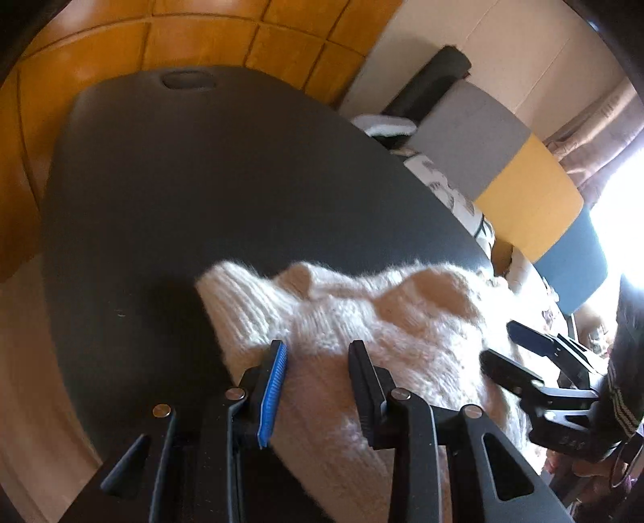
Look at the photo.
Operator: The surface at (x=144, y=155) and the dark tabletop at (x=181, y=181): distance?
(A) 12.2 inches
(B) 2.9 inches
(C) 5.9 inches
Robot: B
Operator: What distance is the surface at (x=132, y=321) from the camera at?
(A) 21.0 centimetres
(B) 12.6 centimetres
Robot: B
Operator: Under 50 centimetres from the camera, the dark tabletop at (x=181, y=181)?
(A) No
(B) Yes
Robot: B
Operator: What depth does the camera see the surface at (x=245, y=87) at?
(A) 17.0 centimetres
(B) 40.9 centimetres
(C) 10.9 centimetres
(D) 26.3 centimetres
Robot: B
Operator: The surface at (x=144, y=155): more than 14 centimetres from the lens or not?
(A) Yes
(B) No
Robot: A
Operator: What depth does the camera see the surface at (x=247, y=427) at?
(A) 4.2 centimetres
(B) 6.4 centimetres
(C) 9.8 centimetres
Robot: B
